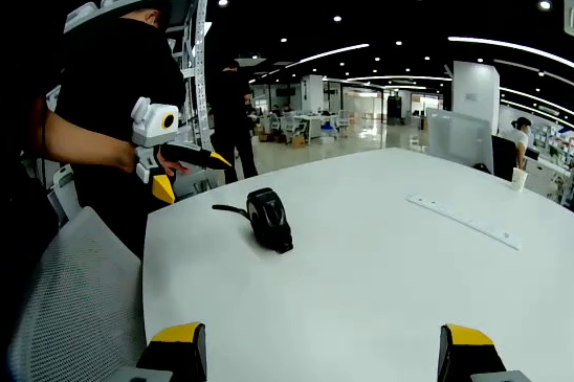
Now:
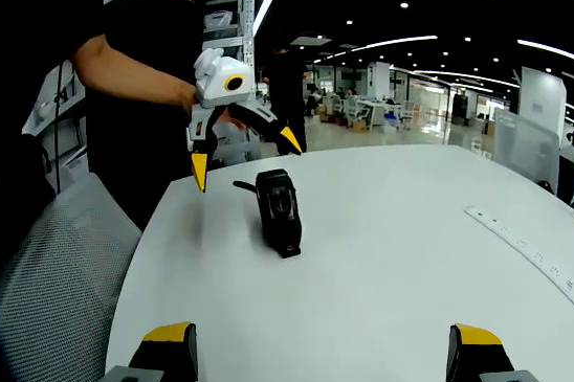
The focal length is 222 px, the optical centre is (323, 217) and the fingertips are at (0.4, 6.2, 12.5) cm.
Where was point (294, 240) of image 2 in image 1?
[287, 239]
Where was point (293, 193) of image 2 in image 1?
[281, 204]
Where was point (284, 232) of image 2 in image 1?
[277, 235]
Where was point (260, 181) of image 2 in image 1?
[253, 199]
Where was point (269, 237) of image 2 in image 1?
[265, 240]
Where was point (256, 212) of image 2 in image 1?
[245, 225]
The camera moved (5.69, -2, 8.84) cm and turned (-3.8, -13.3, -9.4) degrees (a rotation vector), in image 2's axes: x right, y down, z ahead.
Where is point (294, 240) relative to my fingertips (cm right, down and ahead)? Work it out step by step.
In image 1: (287, 239)
Lens distortion: small
Without the rotation = (287, 239) rotated by (3.8, 13.3, 9.4) degrees = (337, 222)
Disparity in x = 337 − 294 = 43 px
Pixels from centre = 337 − 323 = 14 px
Depth = (focal length × move right − pixels from centre × move ahead) / disparity = (222 × 5.69 − 14 × 8.84) / 43 = (1263.18 − 123.76) / 43 = 1139.42 / 43 = 26.5 cm
Right of the camera = (x − centre x) × depth / focal length = (294 − 323) × 26.5 / 222 = -3.5 cm
Down from the camera = (y − centre y) × depth / focal length = (240 − 217) × 26.5 / 222 = 2.7 cm
From the fingertips = (right, down, depth) − fingertips = (-3.5, 2.7, 26.5) − (0.4, 6.2, 12.5) = (-3.9, -3.5, 14.0) cm
Would the fingertips close on that exact spot? no
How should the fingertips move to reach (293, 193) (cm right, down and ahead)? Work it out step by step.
In image 1: (281, 204)
Lens distortion: small
Without the rotation = (281, 204) rotated by (3.8, 13.3, 9.4) degrees = (337, 187)
Disparity in x = 337 − 293 = 44 px
Pixels from centre = 337 − 323 = 14 px
Depth = (focal length × move right − pixels from centre × move ahead) / disparity = (222 × 5.69 − 14 × 8.84) / 44 = (1263.18 − 123.76) / 44 = 1139.42 / 44 = 25.9 cm
Right of the camera = (x − centre x) × depth / focal length = (293 − 323) × 25.9 / 222 = -3.5 cm
Down from the camera = (y − centre y) × depth / focal length = (193 − 217) × 25.9 / 222 = -2.8 cm
From the fingertips = (right, down, depth) − fingertips = (-3.5, -2.8, 25.9) − (0.4, 6.2, 12.5) = (-3.9, -9.0, 13.4) cm
Would the fingertips close on that exact spot? no
